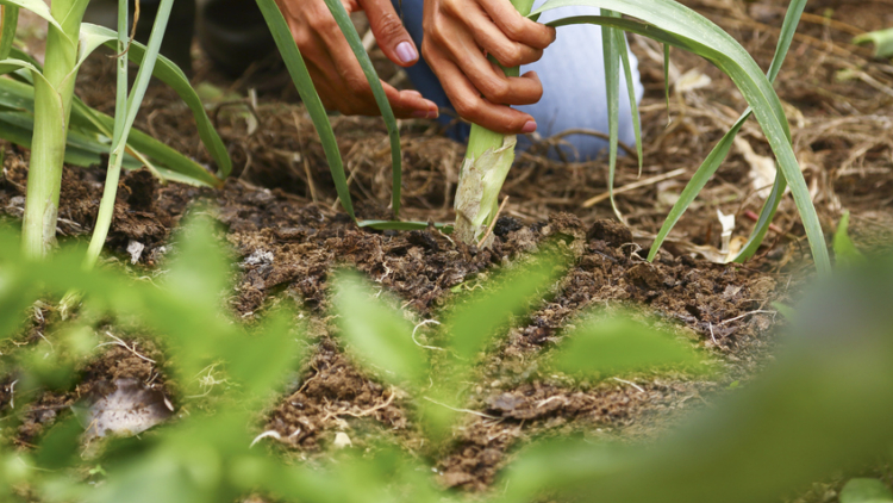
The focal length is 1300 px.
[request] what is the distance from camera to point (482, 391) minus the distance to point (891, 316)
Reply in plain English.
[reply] 14.7in.
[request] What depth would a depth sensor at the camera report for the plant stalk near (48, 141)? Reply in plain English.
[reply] About 33.1in from the camera.
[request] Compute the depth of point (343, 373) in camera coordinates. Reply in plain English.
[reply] Depth: 29.8in.
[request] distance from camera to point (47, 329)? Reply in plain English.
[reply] The depth is 30.8in.
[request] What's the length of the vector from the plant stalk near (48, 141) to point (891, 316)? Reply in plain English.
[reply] ~25.0in
